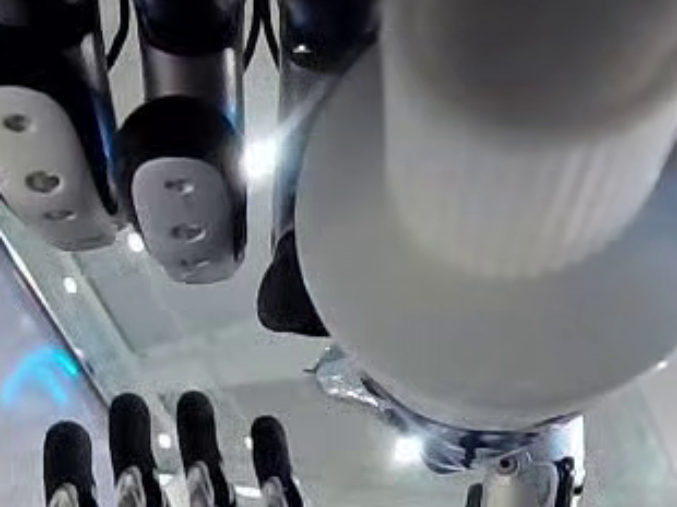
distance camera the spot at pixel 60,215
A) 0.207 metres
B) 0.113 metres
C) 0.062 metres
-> B
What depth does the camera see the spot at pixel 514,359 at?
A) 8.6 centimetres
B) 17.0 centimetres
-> A
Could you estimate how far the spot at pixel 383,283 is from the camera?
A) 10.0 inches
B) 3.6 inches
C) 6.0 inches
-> B
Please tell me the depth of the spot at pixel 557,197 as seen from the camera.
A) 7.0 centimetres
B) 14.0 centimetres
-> A
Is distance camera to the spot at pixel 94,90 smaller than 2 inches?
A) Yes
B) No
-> B
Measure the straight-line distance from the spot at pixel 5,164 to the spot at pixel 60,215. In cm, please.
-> 1.4 centimetres
